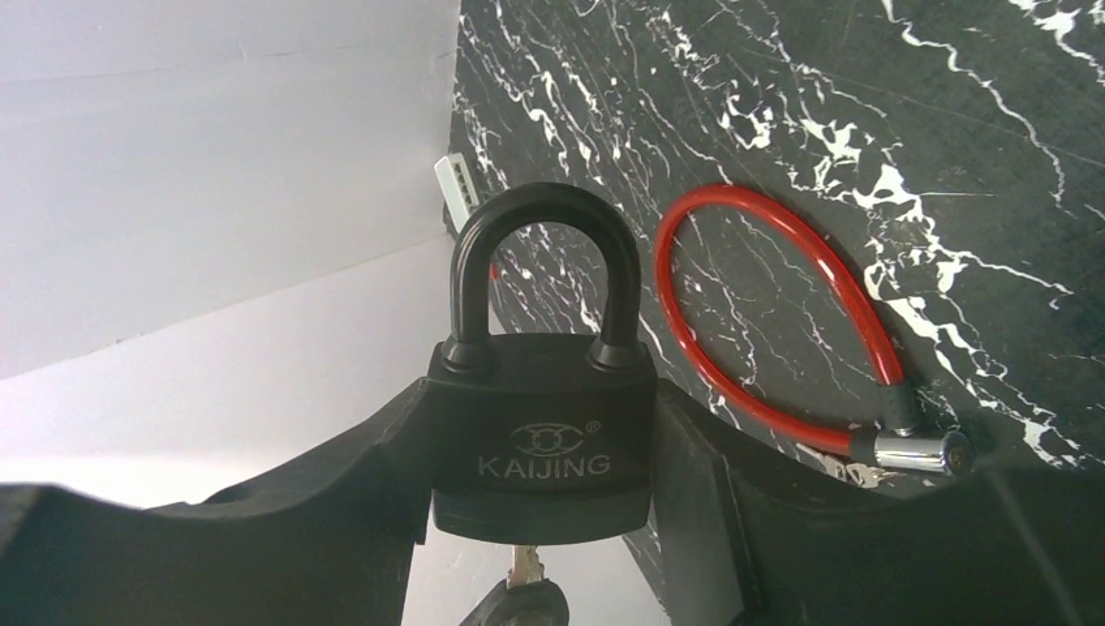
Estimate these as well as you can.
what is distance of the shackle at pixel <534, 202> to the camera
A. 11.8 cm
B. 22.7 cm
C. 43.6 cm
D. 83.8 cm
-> A. 11.8 cm
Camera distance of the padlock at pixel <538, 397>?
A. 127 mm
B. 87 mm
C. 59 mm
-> A. 127 mm
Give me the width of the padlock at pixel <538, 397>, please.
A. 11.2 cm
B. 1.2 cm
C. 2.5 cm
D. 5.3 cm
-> D. 5.3 cm
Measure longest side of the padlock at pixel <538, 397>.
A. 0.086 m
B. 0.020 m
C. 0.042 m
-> A. 0.086 m
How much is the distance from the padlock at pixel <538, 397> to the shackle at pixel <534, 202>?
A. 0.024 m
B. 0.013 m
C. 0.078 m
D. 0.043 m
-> D. 0.043 m
